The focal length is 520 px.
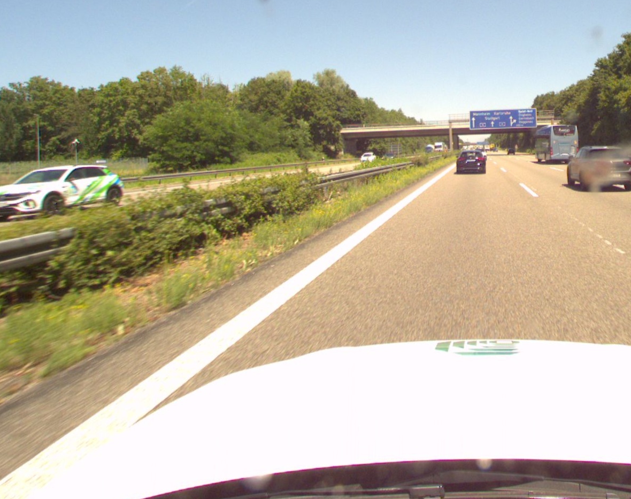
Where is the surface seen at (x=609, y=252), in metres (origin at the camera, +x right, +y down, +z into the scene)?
(4.13, 0.15, 6.77)

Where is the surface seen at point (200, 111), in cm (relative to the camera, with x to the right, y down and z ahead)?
(-1544, -1943, 7866)

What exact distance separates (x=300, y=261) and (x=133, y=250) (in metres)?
1.99

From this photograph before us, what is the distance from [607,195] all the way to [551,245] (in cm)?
871

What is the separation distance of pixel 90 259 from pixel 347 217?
6.39 m

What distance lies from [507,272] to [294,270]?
2763mm

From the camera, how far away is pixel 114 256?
7347 millimetres

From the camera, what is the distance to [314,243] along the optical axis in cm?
918

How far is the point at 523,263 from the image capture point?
653 centimetres

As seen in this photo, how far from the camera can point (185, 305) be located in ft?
19.9

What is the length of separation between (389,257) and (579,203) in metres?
7.89

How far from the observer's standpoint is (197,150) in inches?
3082

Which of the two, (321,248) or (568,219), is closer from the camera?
(321,248)

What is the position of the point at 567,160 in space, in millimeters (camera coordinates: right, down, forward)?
(21022, -6871, 40039)

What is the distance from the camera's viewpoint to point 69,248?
672 centimetres

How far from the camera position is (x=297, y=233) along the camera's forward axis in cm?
988

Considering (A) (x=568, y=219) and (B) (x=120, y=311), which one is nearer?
(B) (x=120, y=311)

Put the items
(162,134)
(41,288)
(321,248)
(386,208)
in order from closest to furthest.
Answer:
1. (41,288)
2. (321,248)
3. (386,208)
4. (162,134)

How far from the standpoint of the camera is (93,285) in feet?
23.0

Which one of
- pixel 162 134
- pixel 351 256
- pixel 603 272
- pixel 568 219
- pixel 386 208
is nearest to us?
pixel 603 272

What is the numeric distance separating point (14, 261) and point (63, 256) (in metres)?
0.57

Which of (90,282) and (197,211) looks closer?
(90,282)

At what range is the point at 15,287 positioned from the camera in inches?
274
